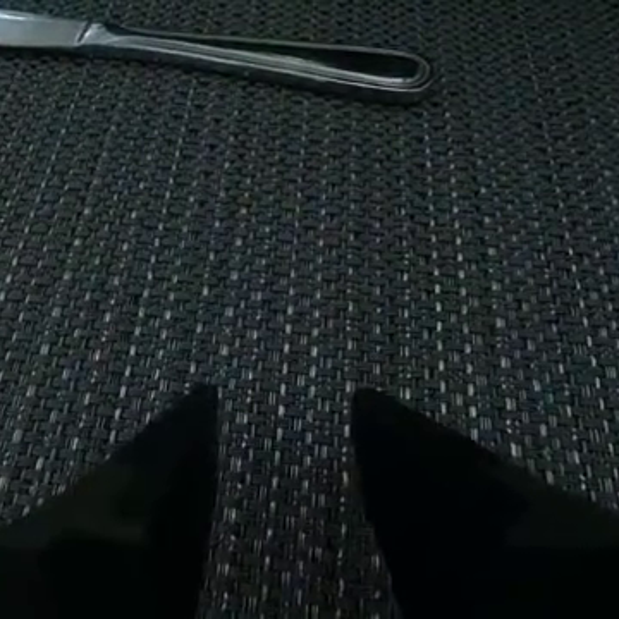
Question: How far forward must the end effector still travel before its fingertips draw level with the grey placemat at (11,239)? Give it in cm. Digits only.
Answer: 5.0

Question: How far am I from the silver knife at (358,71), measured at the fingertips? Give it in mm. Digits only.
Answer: 121

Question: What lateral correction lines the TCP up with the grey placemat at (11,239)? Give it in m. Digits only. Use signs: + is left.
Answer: +0.069

